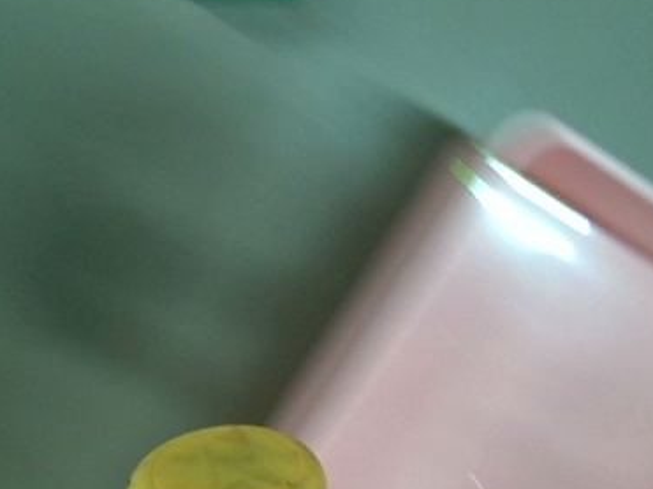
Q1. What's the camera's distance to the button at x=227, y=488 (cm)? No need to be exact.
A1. 12

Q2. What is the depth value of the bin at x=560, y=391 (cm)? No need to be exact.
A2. 36

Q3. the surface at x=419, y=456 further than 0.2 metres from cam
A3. yes

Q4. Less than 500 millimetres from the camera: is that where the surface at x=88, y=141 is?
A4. yes

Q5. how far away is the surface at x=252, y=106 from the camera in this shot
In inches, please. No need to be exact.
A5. 13

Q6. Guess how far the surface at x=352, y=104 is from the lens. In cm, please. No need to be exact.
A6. 33

